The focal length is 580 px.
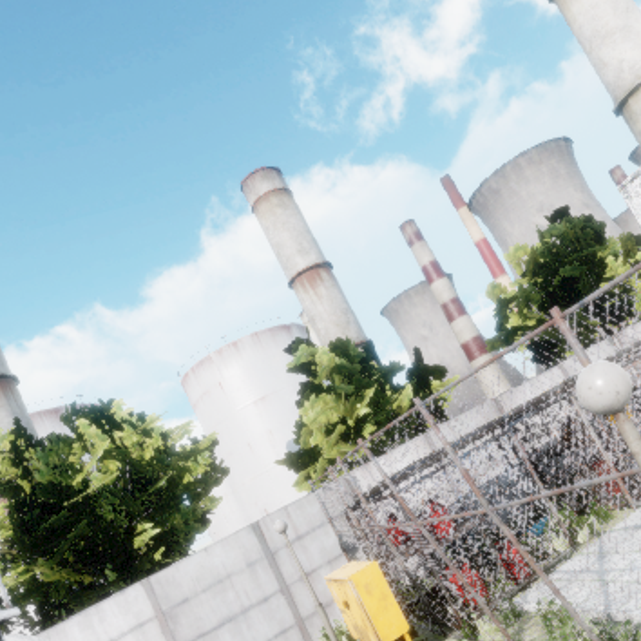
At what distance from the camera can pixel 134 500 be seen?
18.6 meters

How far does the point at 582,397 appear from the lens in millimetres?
3197

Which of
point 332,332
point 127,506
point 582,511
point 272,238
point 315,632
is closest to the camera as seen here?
point 582,511

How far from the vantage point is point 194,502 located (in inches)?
819

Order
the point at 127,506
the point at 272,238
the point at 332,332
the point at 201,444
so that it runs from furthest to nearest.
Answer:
the point at 272,238, the point at 332,332, the point at 201,444, the point at 127,506

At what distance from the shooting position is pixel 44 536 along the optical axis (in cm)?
1612

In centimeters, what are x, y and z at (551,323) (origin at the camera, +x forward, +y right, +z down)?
(511, 213, 4)

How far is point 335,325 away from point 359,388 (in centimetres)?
4923

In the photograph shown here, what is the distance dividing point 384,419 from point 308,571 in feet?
17.3

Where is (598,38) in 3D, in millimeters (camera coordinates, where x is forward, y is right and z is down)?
(24124, 11754, -11683)

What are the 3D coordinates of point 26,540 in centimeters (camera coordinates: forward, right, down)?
(1781, -855, 661)

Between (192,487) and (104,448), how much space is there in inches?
156

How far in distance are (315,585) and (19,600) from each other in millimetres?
8577

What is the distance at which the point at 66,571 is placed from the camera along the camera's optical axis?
51.9 ft

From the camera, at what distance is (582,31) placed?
975 inches

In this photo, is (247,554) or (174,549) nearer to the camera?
(247,554)

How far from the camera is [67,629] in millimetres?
13792

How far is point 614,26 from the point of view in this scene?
77.4 feet

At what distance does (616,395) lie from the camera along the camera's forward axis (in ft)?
10.1

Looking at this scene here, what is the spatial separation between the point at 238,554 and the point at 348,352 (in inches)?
316

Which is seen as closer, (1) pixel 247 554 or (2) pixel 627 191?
(1) pixel 247 554

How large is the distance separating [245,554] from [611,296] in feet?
56.9

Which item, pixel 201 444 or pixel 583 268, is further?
pixel 583 268
